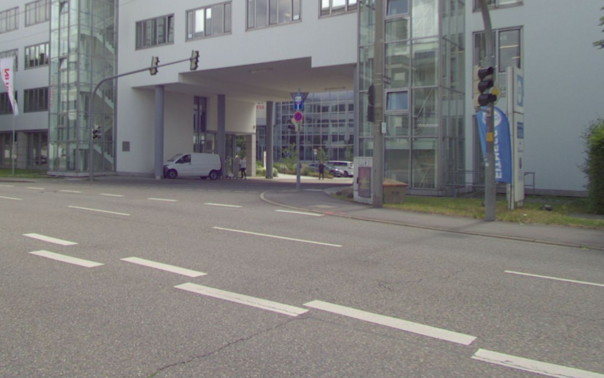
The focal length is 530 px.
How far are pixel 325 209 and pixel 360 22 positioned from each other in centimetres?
1612

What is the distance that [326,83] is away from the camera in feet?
135

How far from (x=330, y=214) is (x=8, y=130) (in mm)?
42345

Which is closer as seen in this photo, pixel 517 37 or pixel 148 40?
pixel 517 37

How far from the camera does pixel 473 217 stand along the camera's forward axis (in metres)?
12.3

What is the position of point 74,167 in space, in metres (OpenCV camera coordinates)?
(-15.78, -1.38, 35.16)

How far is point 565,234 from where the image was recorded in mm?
10321

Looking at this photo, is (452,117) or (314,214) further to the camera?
(452,117)

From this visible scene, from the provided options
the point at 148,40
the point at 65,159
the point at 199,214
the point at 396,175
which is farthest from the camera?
the point at 148,40

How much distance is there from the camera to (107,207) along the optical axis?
12.6 m

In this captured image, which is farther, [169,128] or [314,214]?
[169,128]

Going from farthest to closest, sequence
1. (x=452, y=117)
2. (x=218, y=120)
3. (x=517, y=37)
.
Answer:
(x=218, y=120) > (x=517, y=37) > (x=452, y=117)

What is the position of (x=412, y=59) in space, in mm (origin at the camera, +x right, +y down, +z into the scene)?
(4189, -4863, 21116)

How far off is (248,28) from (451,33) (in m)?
12.7

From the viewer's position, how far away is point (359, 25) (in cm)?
2200

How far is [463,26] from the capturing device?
2323 cm

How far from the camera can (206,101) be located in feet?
140

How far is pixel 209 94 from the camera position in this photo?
42560 mm

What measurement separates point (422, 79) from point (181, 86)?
1926cm

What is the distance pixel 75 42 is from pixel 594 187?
3484 centimetres

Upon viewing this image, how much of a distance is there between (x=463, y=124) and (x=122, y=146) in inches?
877

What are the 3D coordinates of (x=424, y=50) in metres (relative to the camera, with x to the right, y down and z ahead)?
(4.81, -5.36, 21.76)

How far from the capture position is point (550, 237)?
390 inches
